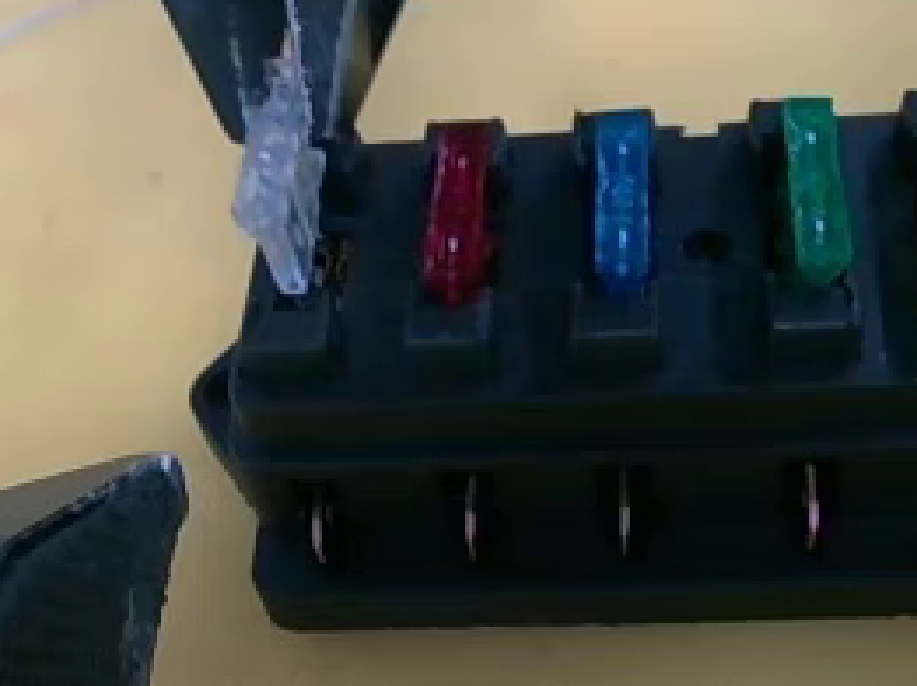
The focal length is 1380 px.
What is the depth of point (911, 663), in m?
0.140
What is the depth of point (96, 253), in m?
0.185
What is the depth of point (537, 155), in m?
0.146
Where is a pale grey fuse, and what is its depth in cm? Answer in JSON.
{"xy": [274, 204], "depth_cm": 12.6}
